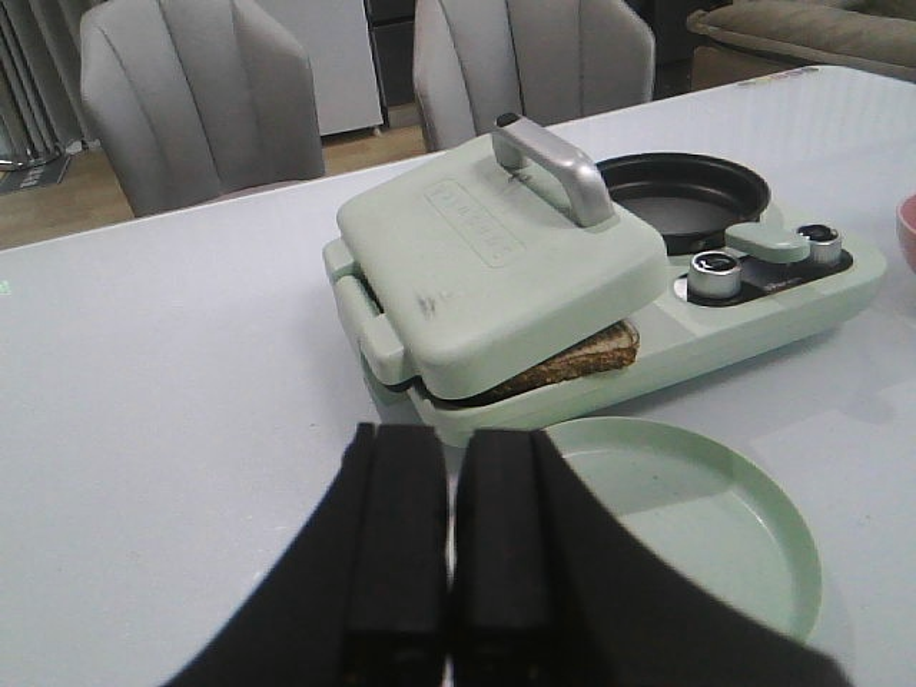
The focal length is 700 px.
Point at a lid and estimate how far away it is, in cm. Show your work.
Position in the image: (478, 264)
Opposite edges: (350, 333), (607, 193)
Size in the image = √((607 - 350)² + (333 - 193)²) = 293 px
True size ≈ 18.5 cm
Distance from the camera = focal length × true size / size in the image = 700 × 18.5 / 293 = 44.2 cm
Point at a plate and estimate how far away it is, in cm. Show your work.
Position in the image: (692, 497)
Opposite edges: (584, 419), (820, 596)
Size in the image = √((820 - 584)² + (596 - 419)²) = 295 px
True size ≈ 15.3 cm
Distance from the camera = focal length × true size / size in the image = 700 × 15.3 / 295 = 36.3 cm
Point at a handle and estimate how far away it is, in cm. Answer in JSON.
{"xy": [520, 136], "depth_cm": 47.9}
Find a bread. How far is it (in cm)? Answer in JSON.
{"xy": [608, 349], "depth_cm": 41.3}
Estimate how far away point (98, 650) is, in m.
0.36
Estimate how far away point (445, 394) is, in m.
0.40
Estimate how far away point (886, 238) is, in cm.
62.7
